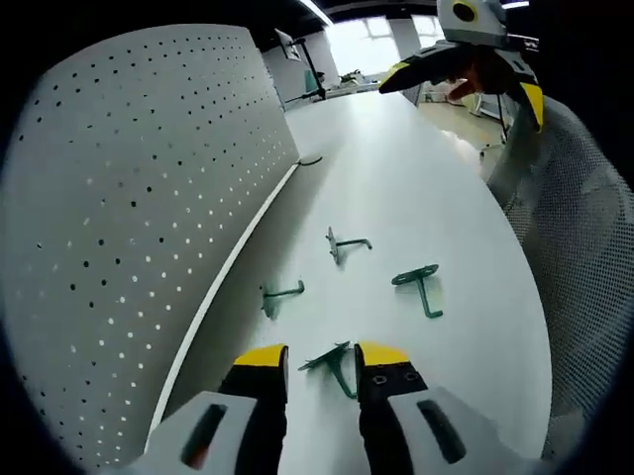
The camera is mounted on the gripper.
Please give distance of the point at <415, 311> from the tabletop seen at <426, 188>. Use centimeters.
I'd say 19.1 cm.
How much is the distance from the point at <160, 173> to the point at <482, 262> (centimeters)?
It's about 34.8 cm.
Do you think the tabletop seen at <426, 188> or the point at <159, 318> is closer to the camera?
The point at <159, 318> is nearer the lens.
What's the front-to-back distance from the point at <415, 311> to the point at <359, 292>, relative to the camera (centimeters)?
by 3.1 cm
Is it the case that the point at <160, 173> lies farther from the camera than the point at <320, 156>? Write 1 for yes and 0 for no.
0
Work out how far the point at <482, 262> is from the camera's viewpoint. Use centimeters.
Its depth is about 16.3 cm.
